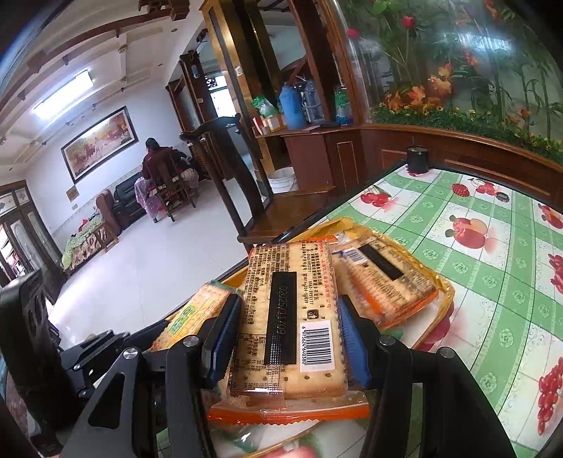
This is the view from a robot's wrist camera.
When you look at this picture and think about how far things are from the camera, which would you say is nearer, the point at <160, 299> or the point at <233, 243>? The point at <160, 299>
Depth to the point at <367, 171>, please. 1.34 metres
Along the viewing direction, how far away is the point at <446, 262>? 0.23 metres
